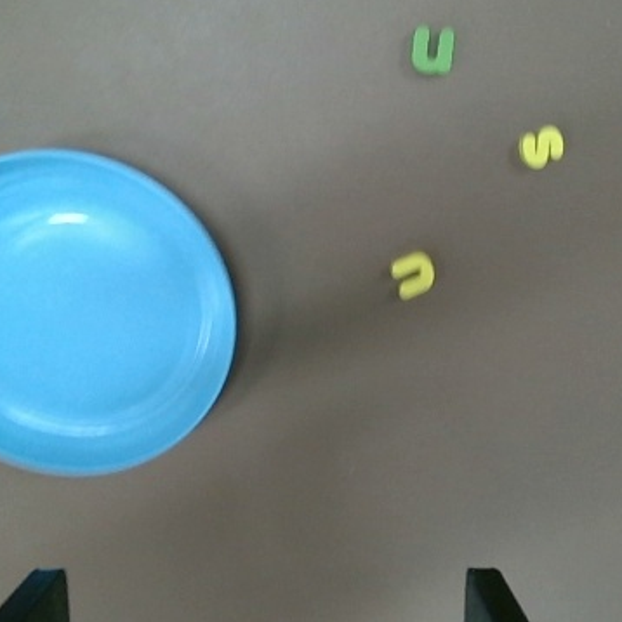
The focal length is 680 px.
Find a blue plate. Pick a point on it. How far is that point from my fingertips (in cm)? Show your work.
Where the fingertips would meet: at (268, 583), depth ≈ 16.4 cm
Blue plate: at (59, 299), depth ≈ 40.5 cm
Ahead = object depth - fingertip depth = 40.5 - 16.4 = 24.1 cm
Right of the fingertips ≈ -14.1 cm
Down from the fingertips ≈ -8.0 cm
Distance = sqrt(ahead^2 + right^2 + down^2) = sqrt(24.1^2 + (-14.1)^2 + (-8.0)^2) = 29.0 cm
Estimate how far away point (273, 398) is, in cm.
44.2
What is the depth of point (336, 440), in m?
0.454
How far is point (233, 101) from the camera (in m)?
0.385
